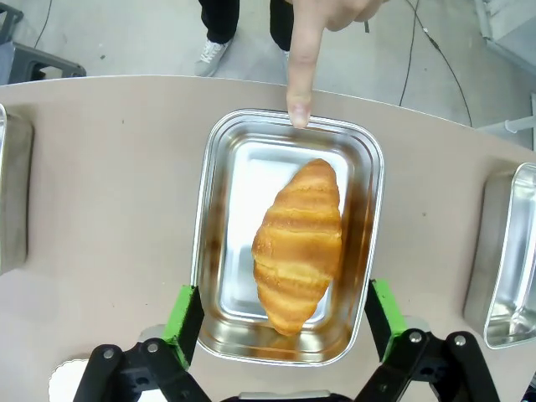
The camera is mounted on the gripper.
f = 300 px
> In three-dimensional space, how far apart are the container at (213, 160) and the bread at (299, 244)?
8.6 centimetres
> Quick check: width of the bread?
6.8 centimetres
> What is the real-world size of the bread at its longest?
13.4 centimetres
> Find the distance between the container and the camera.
21.1 centimetres
